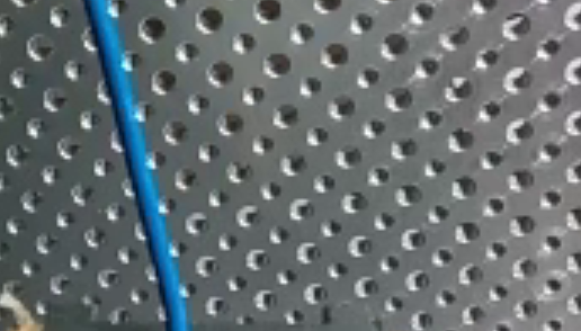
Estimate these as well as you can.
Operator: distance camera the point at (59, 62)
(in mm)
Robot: 353 millimetres
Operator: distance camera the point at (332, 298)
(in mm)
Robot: 407 millimetres
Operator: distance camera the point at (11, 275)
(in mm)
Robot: 397 millimetres
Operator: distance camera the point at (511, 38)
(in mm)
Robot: 355 millimetres
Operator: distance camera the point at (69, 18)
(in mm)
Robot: 345 millimetres
